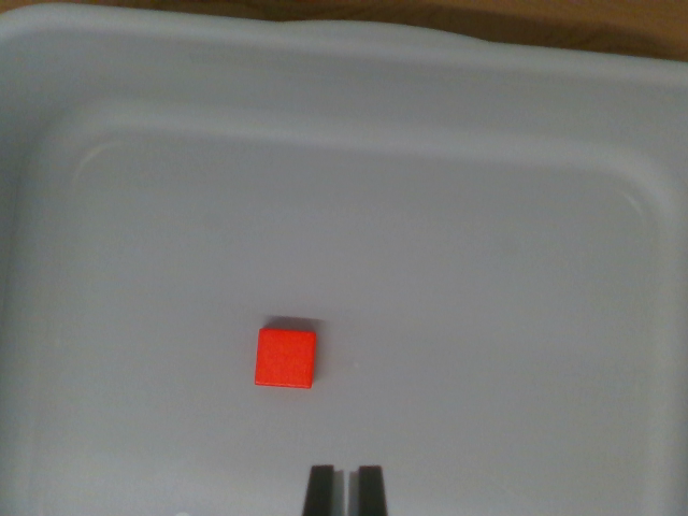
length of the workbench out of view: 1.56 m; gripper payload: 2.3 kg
Please compute the straight-line distance between the point at x=362, y=260 and the point at x=344, y=226. Reply in plain English. The vector from the point at x=362, y=260 to the point at x=344, y=226 has a length of 1.3 inches.
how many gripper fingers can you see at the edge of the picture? two
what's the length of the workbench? 1.56 m
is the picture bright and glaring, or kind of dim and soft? kind of dim and soft
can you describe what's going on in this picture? a camera is looking down into a grey plastic bin with rounded corners, and a single red cube is sitting on its floor. two dark gripper fingers poke in at the bottom edge, and a strip of brown wood-like surface shows along the top.
